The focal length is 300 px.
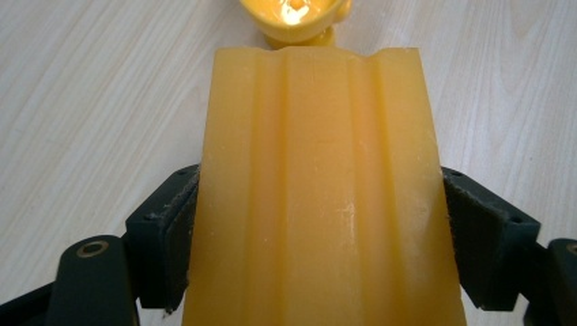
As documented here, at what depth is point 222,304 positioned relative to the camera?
2.78 inches

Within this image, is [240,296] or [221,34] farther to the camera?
[221,34]

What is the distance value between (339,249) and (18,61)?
26.9cm

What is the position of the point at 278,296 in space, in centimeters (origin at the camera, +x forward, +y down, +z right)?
(7.1, 3.2, -0.3)

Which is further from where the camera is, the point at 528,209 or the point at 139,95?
the point at 139,95

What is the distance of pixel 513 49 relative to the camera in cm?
19.3

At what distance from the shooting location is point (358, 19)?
0.207 meters

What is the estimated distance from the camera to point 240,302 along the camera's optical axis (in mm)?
71

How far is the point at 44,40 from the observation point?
0.218 metres

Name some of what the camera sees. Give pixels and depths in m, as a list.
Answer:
- bowl [295, 18]: 0.140 m
- slab [317, 196]: 0.078 m

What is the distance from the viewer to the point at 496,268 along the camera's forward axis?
0.217 ft

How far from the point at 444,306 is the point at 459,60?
6.96 inches

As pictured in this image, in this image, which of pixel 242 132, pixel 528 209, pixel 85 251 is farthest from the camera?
pixel 528 209

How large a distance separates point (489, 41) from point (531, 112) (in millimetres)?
55

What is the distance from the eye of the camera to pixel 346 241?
0.074m

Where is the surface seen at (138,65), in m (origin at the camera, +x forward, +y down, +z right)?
(0.206, -0.069, -0.106)

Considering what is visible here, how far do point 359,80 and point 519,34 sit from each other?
181mm

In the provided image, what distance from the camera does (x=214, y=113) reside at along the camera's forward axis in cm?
8.6
